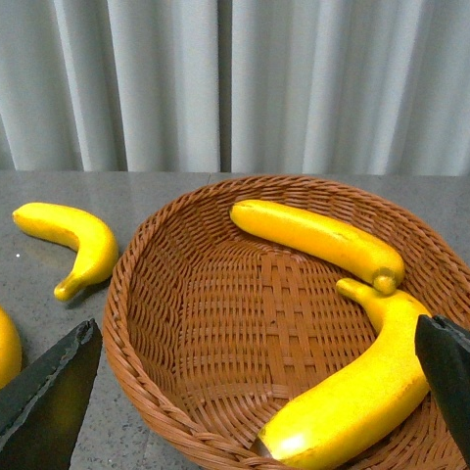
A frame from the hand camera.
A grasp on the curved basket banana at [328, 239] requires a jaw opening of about 39 millimeters.
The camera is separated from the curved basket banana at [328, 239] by 358 millimeters.
